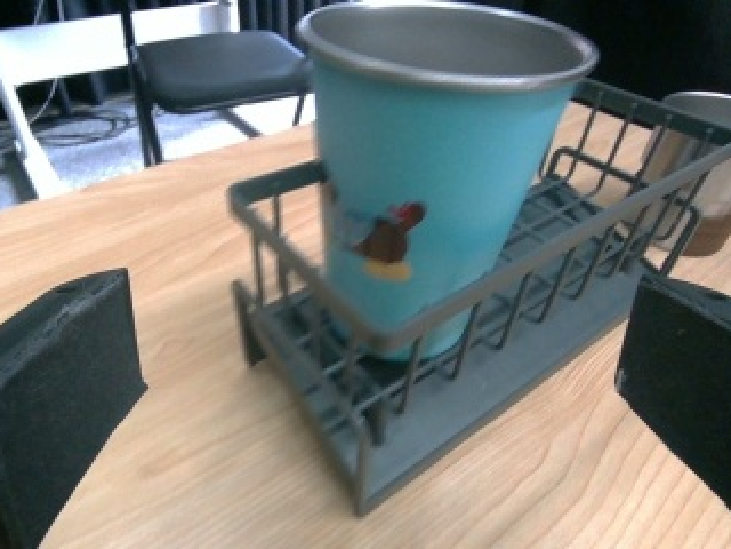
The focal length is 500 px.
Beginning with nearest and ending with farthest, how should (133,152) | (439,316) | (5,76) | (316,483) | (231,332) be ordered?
(439,316)
(316,483)
(231,332)
(5,76)
(133,152)

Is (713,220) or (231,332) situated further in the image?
(713,220)

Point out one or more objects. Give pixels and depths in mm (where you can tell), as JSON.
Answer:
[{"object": "dark wire rack", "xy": [487, 378]}, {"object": "teal metal cup", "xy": [442, 172], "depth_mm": 134}]

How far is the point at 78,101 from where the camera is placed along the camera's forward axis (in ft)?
6.032

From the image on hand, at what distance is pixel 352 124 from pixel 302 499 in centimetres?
14.9

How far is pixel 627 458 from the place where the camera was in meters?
0.226

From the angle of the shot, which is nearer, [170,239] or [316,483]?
[316,483]

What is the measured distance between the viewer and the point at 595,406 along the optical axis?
247 mm

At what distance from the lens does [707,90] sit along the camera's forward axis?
1145mm

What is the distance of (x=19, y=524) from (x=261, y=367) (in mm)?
193

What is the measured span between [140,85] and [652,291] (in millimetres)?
1099

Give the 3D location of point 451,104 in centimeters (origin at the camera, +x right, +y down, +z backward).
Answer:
(2.0, -4.0, -11.9)

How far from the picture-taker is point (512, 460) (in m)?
0.221

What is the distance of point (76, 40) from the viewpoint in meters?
1.437

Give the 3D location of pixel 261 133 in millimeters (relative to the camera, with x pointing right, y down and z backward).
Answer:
(-379, -511, -1780)

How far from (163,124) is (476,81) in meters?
1.935

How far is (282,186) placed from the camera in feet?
0.624

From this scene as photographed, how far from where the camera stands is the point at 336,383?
0.209 metres
